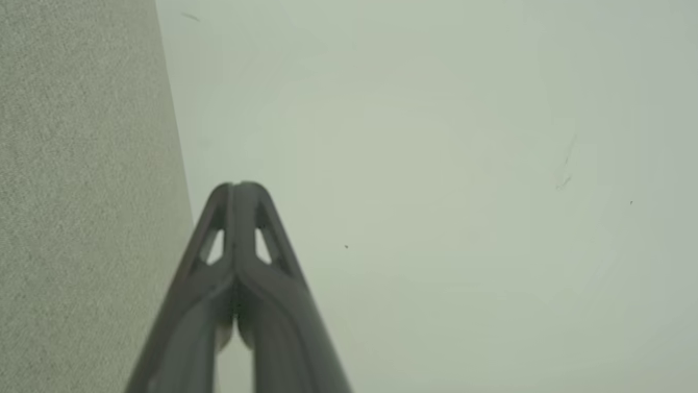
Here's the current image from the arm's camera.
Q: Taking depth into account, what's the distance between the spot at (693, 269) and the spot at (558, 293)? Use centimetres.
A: Around 16.7 cm.
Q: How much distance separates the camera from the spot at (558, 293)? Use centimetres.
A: Around 79.1 cm.
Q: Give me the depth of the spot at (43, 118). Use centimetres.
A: Around 21.5 cm.
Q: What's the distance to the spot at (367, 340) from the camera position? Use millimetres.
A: Around 823 mm.
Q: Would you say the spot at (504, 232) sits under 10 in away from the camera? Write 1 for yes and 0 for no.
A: 0
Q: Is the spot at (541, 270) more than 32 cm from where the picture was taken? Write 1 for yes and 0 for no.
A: 1
